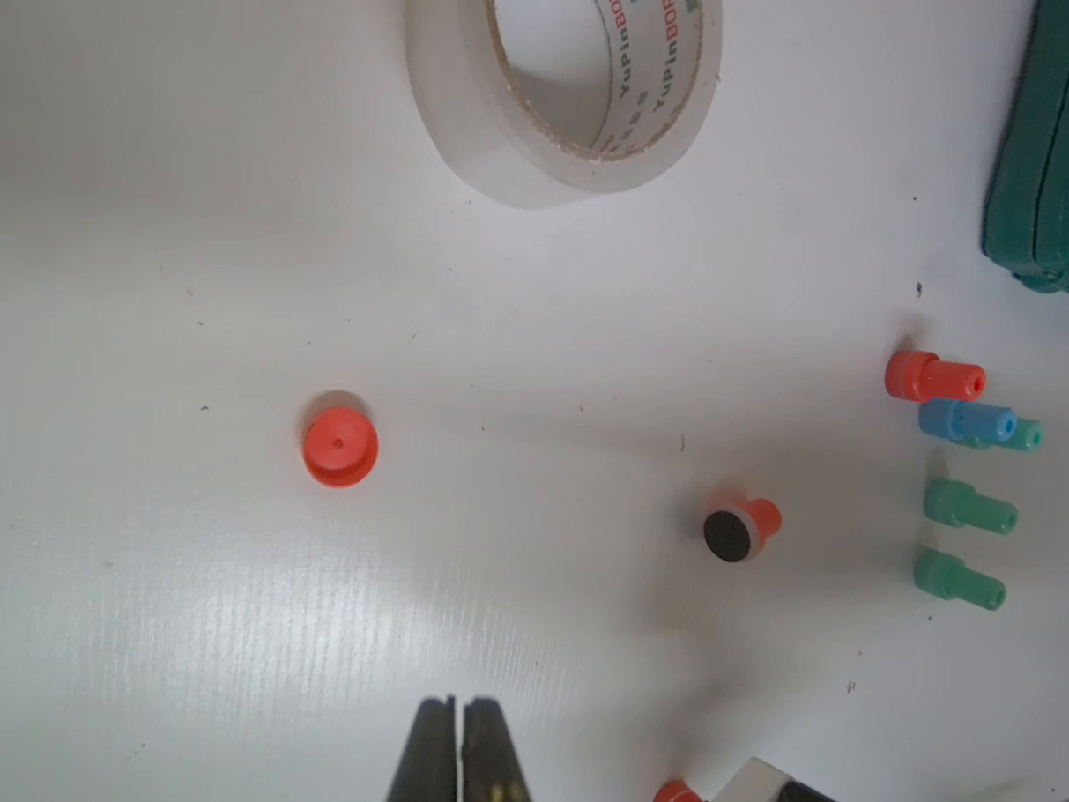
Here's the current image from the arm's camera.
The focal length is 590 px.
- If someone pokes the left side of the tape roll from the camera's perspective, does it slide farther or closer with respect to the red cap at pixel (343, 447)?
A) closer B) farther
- B) farther
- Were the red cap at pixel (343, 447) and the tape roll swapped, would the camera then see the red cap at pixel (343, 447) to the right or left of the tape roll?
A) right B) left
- A) right
